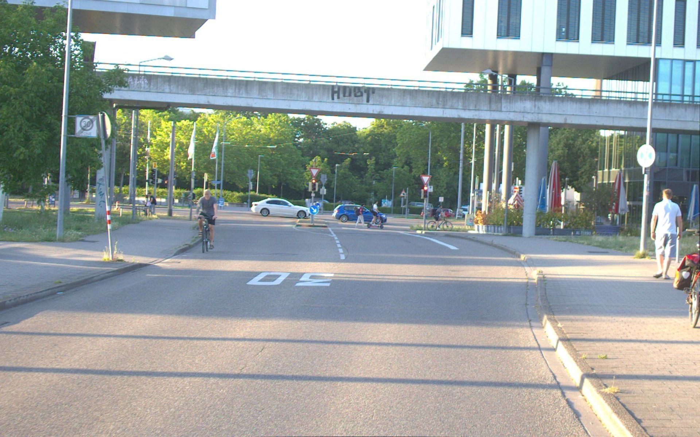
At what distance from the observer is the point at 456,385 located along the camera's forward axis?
10868mm

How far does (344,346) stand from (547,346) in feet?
7.50

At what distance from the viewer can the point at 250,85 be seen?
59.2 metres

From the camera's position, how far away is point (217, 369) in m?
11.5

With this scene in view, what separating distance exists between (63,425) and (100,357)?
3.76m

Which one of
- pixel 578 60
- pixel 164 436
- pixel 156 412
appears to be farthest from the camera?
pixel 578 60

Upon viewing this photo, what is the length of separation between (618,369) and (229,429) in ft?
13.8

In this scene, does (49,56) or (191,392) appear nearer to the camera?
(191,392)

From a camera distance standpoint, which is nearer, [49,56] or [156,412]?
[156,412]

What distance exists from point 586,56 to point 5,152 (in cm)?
4130

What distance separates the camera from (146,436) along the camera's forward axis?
27.1 ft

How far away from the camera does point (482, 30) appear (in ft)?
232

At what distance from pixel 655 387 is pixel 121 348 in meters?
5.65

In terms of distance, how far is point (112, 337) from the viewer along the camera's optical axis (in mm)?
14145

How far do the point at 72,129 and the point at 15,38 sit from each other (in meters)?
3.61

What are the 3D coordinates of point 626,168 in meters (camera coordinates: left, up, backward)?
(-17.72, 2.91, -79.26)

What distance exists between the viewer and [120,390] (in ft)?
33.6

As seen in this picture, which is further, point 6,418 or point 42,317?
point 42,317

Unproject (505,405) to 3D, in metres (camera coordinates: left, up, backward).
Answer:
(-1.22, -1.47, -9.67)

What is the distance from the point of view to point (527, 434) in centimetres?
851

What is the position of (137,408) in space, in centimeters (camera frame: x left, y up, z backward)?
(157, -145, -937)

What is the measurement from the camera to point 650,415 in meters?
8.89

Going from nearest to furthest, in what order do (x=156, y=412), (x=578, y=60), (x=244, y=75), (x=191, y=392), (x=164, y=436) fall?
(x=164, y=436) → (x=156, y=412) → (x=191, y=392) → (x=244, y=75) → (x=578, y=60)
